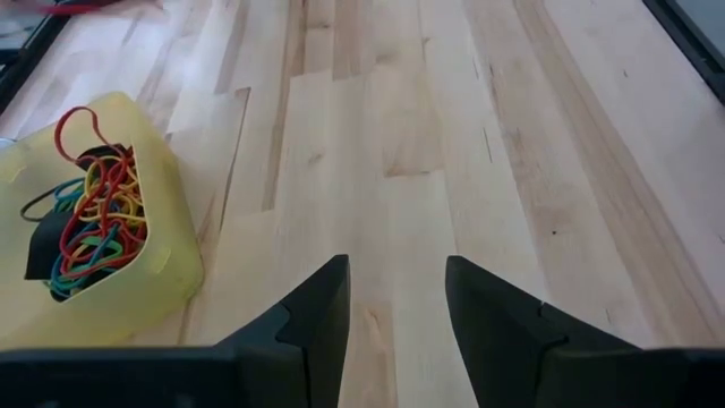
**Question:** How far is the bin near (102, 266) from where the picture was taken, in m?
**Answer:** approx. 0.251 meters

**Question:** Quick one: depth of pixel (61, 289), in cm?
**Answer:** approx. 25.8 centimeters

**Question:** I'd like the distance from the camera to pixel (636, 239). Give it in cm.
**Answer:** approx. 21.1 centimeters

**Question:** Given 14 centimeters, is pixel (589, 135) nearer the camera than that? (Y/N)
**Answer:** N

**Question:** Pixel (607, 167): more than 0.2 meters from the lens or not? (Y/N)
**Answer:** Y

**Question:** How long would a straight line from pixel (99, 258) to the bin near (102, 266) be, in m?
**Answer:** approx. 0.009 meters

